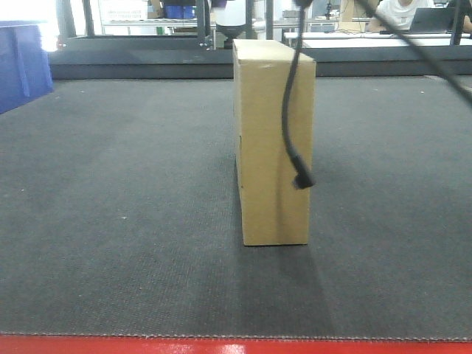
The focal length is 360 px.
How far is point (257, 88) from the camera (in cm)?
25.7
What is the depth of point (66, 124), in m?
0.69
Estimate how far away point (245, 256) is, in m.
0.30
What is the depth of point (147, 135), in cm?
62.6
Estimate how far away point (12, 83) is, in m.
0.75
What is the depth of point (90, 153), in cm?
54.6
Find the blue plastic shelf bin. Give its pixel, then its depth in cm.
(26, 71), 79.7 cm
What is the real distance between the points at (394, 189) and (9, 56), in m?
0.78
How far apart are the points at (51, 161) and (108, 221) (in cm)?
21.4
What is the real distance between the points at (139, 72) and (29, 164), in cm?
63.2
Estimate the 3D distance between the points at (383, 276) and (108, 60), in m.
0.99
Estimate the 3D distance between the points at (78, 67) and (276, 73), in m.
0.98
